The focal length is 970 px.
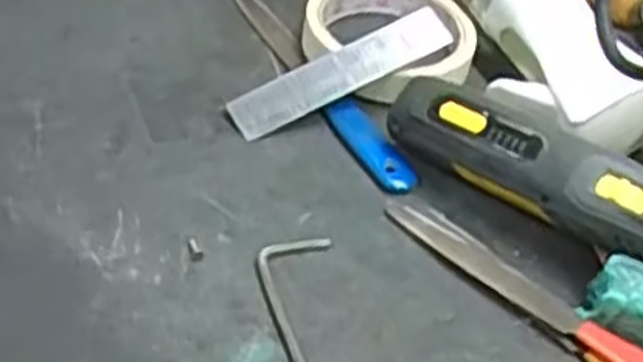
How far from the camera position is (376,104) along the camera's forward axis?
49.1cm

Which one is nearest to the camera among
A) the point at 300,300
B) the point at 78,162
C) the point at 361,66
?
the point at 300,300

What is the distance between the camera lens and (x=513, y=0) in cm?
53.5

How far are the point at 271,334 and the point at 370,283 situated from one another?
5.1 centimetres

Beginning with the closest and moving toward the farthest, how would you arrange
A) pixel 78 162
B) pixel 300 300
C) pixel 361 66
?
pixel 300 300
pixel 78 162
pixel 361 66

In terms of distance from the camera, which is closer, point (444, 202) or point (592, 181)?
point (592, 181)

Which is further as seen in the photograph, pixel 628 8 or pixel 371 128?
pixel 628 8

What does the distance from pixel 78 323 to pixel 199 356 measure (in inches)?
1.96

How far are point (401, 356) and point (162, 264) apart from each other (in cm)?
10.7

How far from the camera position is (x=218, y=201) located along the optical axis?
1.424ft

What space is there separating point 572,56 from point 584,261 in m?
0.164

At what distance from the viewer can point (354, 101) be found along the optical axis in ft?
1.588

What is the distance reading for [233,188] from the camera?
0.443 m

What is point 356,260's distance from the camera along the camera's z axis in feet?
1.382

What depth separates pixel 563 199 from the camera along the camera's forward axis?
1.366 feet

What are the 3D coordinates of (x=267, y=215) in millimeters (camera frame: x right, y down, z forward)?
(-24, 15, 434)

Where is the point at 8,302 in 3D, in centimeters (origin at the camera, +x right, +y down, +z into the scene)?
(-12.3, 4.8, 38.1)

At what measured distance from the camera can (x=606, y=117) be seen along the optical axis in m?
0.467

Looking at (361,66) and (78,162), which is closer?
(78,162)

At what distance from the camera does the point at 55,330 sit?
1.231 feet

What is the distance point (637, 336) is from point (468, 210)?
3.92 inches

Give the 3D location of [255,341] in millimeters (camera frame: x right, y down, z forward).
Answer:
(-26, 64, 383)
